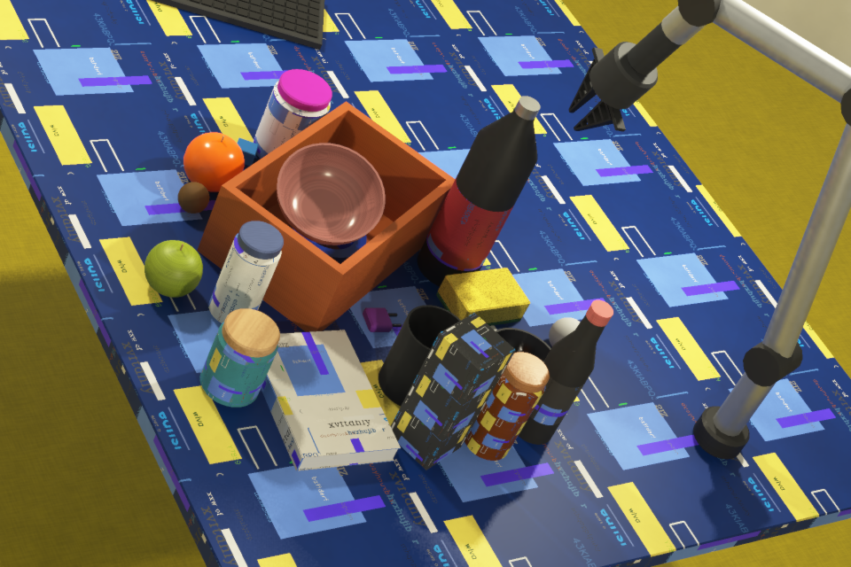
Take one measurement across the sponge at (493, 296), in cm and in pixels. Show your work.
Real size ~ 11.7 cm
Edges: (443, 303), (523, 293)
Apparent size = sqrt((523 - 443)**2 + (303 - 293)**2) = 81 px
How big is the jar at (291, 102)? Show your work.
Real size ~ 11.1 cm
Edges: (259, 124), (324, 80)
Apparent size = sqrt((324 - 259)**2 + (124 - 80)**2) = 78 px
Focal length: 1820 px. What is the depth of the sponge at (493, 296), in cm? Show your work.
Distance from the camera = focal length * real size / apparent size = 1820 * 11.7 / 81 = 262.9 cm
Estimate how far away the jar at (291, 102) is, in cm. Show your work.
Distance from the camera = focal length * real size / apparent size = 1820 * 11.1 / 78 = 259.0 cm
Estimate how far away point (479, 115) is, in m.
2.876
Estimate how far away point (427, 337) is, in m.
2.381
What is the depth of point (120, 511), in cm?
297.6
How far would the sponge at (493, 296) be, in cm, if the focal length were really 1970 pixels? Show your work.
Distance from the camera = focal length * real size / apparent size = 1970 * 11.7 / 81 = 284.6 cm
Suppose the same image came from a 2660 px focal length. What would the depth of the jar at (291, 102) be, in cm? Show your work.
Distance from the camera = focal length * real size / apparent size = 2660 * 11.1 / 78 = 378.5 cm
